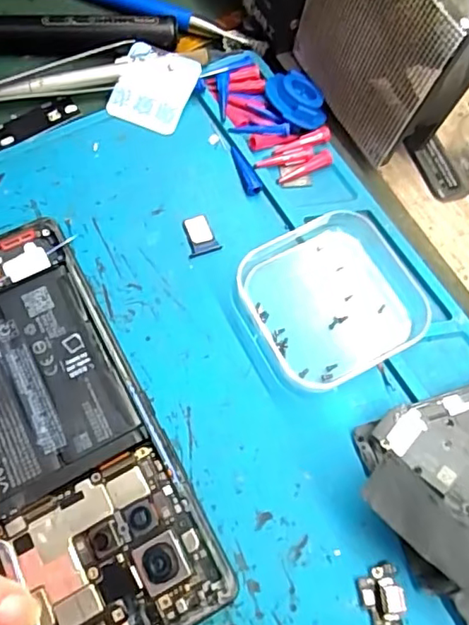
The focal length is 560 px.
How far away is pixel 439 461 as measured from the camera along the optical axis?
0.21 m

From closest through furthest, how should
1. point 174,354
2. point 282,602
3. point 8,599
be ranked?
point 8,599 → point 282,602 → point 174,354

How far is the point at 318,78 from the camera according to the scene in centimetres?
27.1

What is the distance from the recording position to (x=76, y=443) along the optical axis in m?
0.20

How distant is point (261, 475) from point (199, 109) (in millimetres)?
172

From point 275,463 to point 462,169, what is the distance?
0.551 feet

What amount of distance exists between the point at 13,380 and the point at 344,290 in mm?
138

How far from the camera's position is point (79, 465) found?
203 millimetres

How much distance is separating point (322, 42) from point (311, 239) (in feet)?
0.32

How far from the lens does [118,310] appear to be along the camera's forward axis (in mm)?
232

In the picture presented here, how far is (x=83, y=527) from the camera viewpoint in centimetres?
19.7

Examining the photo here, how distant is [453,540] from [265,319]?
10.0 centimetres

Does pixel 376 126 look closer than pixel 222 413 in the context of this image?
No

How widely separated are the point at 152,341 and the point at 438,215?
14.8cm

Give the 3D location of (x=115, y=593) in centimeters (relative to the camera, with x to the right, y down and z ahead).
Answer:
(-4.1, 9.3, 19.3)

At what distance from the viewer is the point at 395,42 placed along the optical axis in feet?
0.72

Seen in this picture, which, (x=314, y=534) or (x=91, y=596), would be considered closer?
(x=91, y=596)

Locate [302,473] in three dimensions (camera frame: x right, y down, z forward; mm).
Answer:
(24, 59, 218)

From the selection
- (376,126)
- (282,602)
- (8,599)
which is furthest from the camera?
(376,126)

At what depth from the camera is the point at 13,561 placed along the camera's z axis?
0.624ft

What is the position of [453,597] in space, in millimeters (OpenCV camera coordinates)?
(73, 95, 206)

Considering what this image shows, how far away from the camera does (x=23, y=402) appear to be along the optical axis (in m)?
0.21

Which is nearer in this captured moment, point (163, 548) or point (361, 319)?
point (163, 548)
